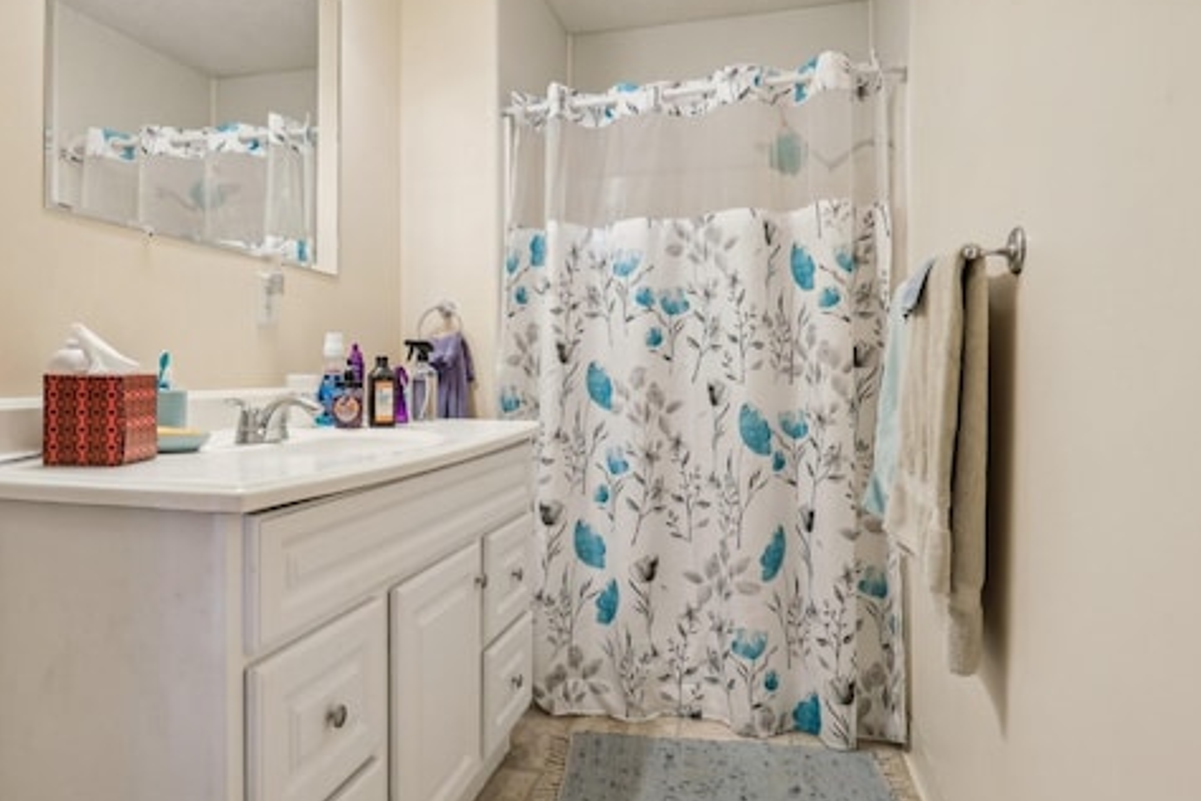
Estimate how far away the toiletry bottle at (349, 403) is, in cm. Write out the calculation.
Edges: (348, 370), (348, 428)
Real size ≈ 13.6 cm
Size in the image = 428 − 370 = 58 px
Focal length ≈ 770 px
Distance = focal length × real size ÷ size in the image = 770 × 13.6 ÷ 58 = 180.6 cm
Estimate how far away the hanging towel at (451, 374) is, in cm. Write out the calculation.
Edges: (447, 333), (459, 418)
Real size ≈ 25.1 cm
Size in the image = √((459 − 447)² + (418 − 333)²) = 86 px
Distance = focal length × real size ÷ size in the image = 770 × 25.1 ÷ 86 = 224.7 cm
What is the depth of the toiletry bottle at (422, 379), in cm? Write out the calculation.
Edges: (421, 339), (423, 420)
Real size ≈ 22.7 cm
Size in the image = √((423 − 421)² + (420 − 339)²) = 81 px
Distance = focal length × real size ÷ size in the image = 770 × 22.7 ÷ 81 = 215.8 cm
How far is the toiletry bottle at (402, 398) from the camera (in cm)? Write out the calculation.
Edges: (400, 365), (403, 423)
Real size ≈ 14.9 cm
Size in the image = √((403 − 400)² + (423 − 365)²) = 58 px
Distance = focal length × real size ÷ size in the image = 770 × 14.9 ÷ 58 = 197.8 cm
